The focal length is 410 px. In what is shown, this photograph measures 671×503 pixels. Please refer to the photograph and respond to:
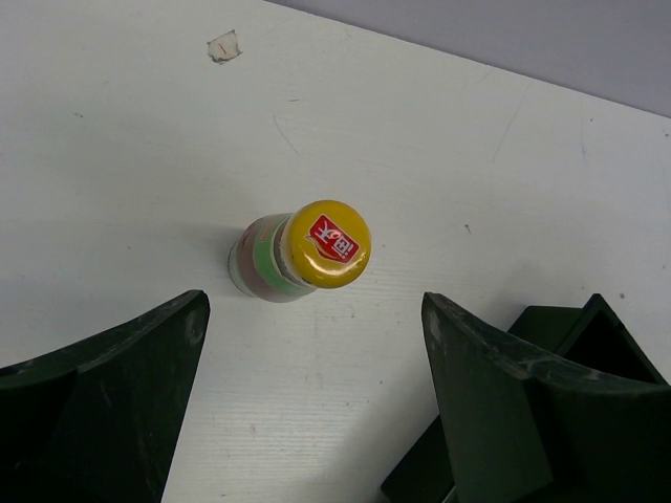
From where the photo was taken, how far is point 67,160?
0.297 metres

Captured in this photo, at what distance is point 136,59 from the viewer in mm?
315

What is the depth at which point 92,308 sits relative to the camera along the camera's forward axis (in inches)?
11.61

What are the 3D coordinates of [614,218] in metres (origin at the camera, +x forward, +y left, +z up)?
(0.448, -0.316, 0.041)

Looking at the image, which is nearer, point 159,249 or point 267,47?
point 159,249

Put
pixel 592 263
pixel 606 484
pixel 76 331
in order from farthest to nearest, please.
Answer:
pixel 592 263
pixel 76 331
pixel 606 484

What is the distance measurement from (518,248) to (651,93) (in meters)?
0.237

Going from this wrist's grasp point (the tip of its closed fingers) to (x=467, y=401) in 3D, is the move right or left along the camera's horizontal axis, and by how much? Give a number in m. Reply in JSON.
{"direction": "right", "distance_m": 0.040}

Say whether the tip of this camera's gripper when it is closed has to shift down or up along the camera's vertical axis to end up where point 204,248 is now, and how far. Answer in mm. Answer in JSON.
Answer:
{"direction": "up", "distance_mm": 22}

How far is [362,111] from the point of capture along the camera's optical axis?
0.367 m

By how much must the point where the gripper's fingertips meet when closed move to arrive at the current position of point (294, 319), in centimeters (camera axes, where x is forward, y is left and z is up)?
(18.7, 2.2, -3.5)

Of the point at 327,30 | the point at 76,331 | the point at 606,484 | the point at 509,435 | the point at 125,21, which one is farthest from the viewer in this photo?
the point at 327,30

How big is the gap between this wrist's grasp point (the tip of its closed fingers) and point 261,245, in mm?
57

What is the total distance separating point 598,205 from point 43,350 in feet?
1.740

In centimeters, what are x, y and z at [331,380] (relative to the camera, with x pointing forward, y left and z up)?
(34.2, -0.3, -10.4)

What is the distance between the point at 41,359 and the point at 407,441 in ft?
1.091

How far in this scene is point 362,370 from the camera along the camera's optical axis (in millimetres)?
351

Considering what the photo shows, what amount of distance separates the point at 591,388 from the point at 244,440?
0.303 metres

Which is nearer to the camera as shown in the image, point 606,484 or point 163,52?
point 606,484

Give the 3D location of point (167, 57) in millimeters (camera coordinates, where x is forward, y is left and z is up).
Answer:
(322, 127, 157)

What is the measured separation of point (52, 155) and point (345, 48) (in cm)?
25.3

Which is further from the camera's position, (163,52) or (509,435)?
(163,52)

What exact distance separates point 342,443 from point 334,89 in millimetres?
303

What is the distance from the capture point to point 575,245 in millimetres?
429

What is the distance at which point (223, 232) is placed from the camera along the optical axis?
32.5 cm

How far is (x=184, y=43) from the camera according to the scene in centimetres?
32.6

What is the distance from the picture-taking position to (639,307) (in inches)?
17.69
